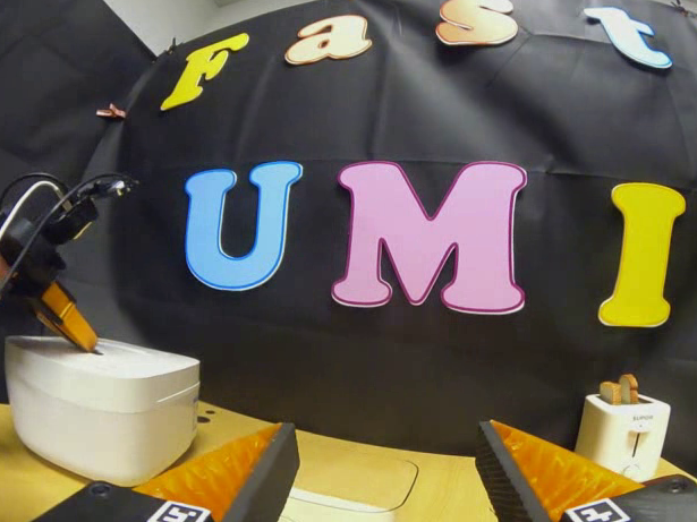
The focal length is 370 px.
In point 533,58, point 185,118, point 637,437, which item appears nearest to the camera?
point 637,437

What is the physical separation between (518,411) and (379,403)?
284 mm

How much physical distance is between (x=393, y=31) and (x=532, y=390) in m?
1.01

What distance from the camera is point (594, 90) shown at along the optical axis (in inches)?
22.10

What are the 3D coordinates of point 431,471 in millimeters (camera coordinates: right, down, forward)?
(141, 439, 543)

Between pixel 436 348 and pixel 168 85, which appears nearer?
pixel 436 348

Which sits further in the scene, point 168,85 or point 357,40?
point 168,85

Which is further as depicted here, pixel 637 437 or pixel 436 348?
pixel 436 348

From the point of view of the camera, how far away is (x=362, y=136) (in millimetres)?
713

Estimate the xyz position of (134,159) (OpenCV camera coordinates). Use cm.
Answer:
(-66.2, -35.4, 92.4)

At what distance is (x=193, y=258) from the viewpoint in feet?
2.57

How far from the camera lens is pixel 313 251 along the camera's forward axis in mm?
717

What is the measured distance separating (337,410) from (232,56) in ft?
3.67

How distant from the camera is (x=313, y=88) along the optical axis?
779 mm

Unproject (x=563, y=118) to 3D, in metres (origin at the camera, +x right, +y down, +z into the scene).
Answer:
(0.424, -0.336, 0.580)

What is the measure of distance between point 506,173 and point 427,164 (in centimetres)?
15.2

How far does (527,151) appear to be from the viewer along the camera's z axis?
1.992ft

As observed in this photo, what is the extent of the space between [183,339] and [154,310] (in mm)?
119

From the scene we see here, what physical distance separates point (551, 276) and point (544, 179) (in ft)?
0.69

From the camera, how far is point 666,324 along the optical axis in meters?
0.48

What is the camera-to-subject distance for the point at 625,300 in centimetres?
51.5

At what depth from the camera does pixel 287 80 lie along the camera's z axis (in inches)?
31.93

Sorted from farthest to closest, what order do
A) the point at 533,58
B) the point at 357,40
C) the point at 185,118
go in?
the point at 185,118
the point at 357,40
the point at 533,58
